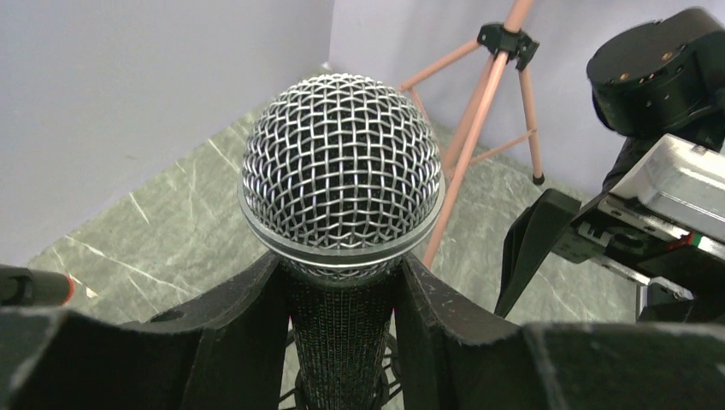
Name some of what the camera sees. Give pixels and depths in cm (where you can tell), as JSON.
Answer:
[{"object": "orange-capped microphone", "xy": [34, 286], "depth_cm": 26.2}, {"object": "mesh-headed microphone", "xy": [340, 171]}]

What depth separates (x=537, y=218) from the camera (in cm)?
24.0

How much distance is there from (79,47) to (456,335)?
48.6 centimetres

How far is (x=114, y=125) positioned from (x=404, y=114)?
495mm

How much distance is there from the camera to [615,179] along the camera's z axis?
26.2 centimetres

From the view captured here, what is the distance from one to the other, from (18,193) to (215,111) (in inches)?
11.16

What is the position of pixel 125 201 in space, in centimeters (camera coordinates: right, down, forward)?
(-32.7, -0.9, 50.7)

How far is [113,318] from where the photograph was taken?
0.408 m

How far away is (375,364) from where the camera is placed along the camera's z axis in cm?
14.1

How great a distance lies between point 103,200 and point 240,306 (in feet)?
1.699

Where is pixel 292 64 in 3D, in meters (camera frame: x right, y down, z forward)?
(-0.136, -0.282, 0.727)

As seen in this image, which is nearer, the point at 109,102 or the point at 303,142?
the point at 303,142

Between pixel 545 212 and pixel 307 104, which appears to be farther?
pixel 545 212

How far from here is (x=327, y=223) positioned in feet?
0.271

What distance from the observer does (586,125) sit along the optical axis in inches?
25.81

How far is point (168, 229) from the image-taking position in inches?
19.37

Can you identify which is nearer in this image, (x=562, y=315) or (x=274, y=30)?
(x=562, y=315)

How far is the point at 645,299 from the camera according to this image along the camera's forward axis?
55.5 cm
